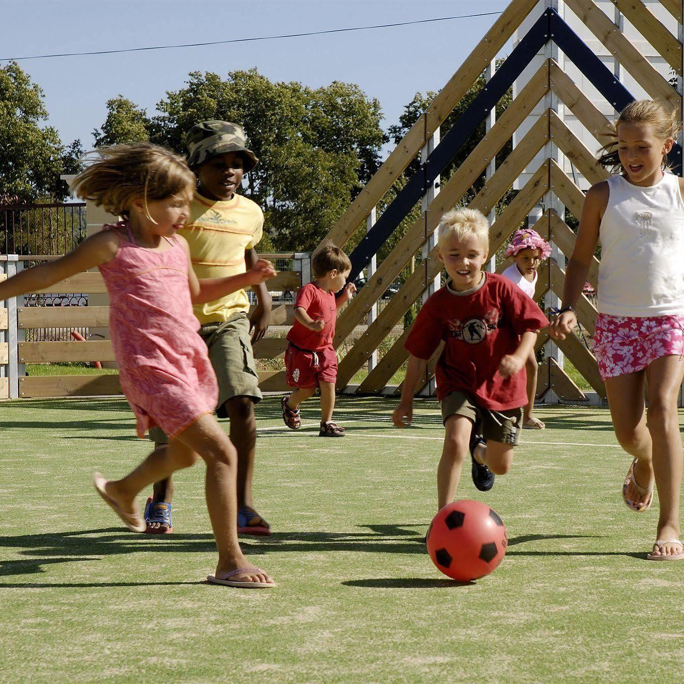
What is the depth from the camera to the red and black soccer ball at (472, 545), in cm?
452.3
